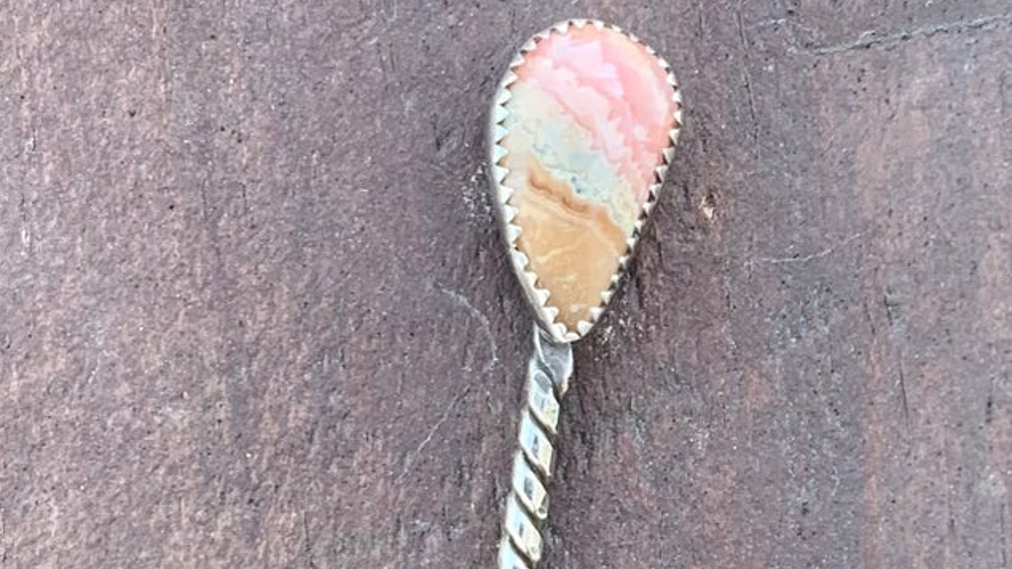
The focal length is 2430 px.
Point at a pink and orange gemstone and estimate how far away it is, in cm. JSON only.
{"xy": [577, 164], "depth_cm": 18.3}
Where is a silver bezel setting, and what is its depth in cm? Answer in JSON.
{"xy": [501, 179], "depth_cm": 18.5}
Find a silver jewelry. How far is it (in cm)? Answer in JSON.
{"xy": [569, 273], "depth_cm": 18.7}
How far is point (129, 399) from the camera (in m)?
0.192
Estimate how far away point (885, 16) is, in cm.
19.2
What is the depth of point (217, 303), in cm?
19.2
